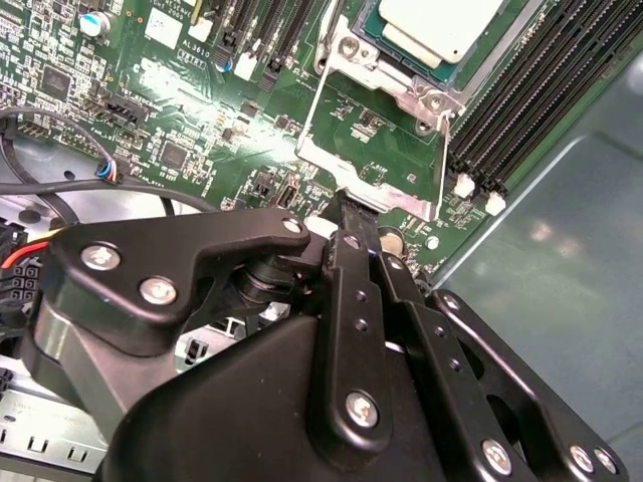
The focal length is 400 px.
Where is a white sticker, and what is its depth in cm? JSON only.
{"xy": [164, 29], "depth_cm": 16.7}
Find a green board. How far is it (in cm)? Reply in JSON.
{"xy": [195, 100], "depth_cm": 18.4}
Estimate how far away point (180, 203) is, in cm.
22.7
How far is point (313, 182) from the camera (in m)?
0.208
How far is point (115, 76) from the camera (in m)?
0.178
